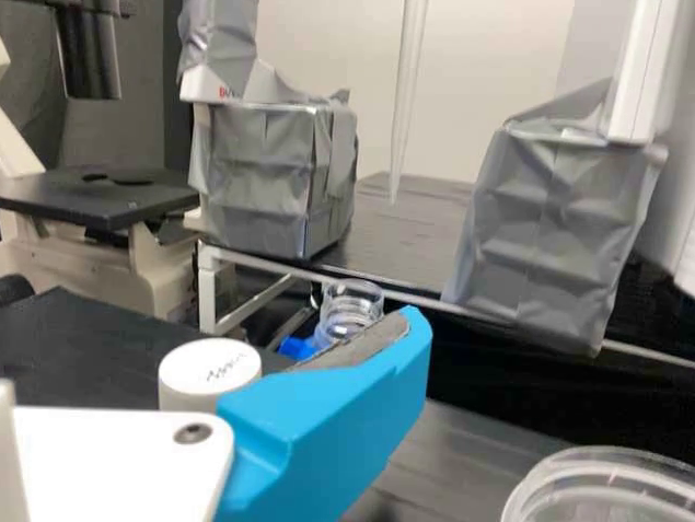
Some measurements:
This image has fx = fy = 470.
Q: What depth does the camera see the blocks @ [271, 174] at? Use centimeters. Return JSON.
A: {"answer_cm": 35.5}
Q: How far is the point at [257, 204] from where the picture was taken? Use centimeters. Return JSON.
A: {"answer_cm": 36.7}
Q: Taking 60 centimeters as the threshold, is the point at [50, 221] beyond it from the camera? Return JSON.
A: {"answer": false}
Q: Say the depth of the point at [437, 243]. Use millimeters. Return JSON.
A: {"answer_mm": 452}
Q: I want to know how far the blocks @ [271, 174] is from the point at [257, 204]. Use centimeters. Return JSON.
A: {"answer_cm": 2.7}
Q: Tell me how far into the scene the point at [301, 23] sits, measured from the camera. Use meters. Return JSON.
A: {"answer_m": 0.886}
